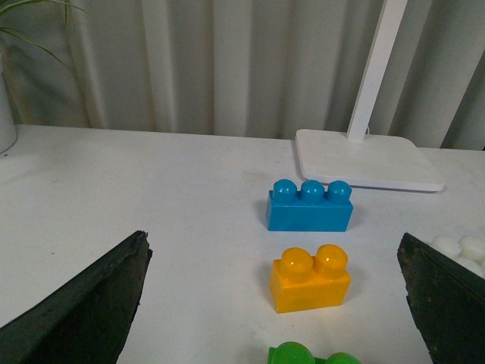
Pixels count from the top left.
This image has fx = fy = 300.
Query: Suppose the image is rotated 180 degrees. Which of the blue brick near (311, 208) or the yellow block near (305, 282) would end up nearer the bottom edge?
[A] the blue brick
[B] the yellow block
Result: A
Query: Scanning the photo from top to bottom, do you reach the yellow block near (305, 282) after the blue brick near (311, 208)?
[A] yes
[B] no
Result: A
